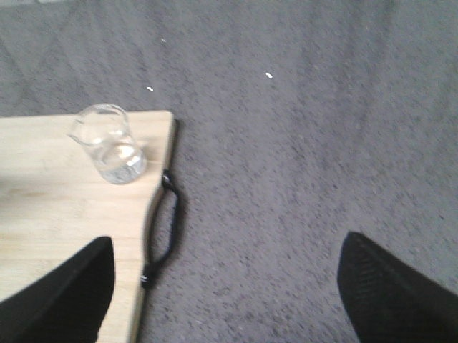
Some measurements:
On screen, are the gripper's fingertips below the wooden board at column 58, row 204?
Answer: Yes.
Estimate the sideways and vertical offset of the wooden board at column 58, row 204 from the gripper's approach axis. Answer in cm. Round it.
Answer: Left: 16 centimeters / down: 8 centimeters.
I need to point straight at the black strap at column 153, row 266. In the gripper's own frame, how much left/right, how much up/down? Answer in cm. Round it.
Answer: Left: 6 centimeters / down: 11 centimeters.
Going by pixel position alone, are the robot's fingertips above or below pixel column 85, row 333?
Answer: Above.
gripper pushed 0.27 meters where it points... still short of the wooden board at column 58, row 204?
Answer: No.
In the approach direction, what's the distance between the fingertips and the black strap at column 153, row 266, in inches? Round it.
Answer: 5 inches.
